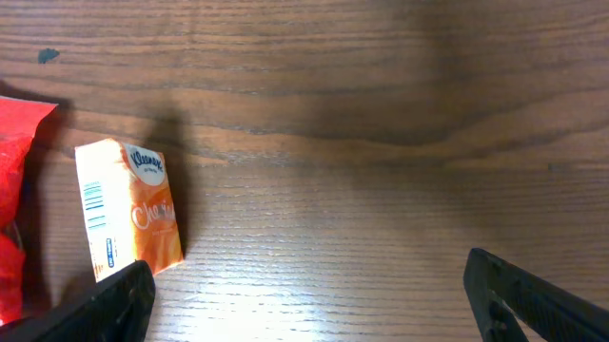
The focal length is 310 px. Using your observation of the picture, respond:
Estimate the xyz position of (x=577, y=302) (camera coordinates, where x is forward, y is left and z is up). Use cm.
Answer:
(6.4, -5.7, -2.8)

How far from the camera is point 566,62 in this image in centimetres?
19.2

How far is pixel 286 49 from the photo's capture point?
0.676 feet

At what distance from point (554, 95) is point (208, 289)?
9.83 inches

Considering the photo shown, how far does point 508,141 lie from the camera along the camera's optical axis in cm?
19.1

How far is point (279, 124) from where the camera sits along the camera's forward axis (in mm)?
202

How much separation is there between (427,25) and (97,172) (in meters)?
0.214

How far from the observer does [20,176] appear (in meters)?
0.195

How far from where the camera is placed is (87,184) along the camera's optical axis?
153 mm

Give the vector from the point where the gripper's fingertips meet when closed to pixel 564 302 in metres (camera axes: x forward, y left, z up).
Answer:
(-0.032, -0.054, 0.007)

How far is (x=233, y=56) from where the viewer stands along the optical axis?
0.683 ft

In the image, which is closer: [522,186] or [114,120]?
[522,186]

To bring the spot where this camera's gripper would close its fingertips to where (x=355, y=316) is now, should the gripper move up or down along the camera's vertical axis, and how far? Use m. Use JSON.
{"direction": "down", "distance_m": 0.056}

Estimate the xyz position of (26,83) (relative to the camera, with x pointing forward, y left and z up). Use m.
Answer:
(0.217, 0.196, 0.062)

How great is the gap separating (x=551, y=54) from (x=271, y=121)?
0.183m

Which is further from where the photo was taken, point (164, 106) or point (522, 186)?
point (164, 106)

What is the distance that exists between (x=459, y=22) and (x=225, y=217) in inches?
7.77

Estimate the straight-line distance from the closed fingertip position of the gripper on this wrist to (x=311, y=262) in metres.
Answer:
0.101

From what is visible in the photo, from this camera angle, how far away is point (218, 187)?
20.1 cm

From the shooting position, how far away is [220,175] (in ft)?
0.663

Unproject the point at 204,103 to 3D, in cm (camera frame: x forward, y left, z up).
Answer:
(20.7, 6.5, 4.5)

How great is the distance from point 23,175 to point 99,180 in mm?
109

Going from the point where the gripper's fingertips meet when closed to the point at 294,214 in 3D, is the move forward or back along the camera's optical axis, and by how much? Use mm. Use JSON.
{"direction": "forward", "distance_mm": 102}

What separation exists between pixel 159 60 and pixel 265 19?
0.078 meters
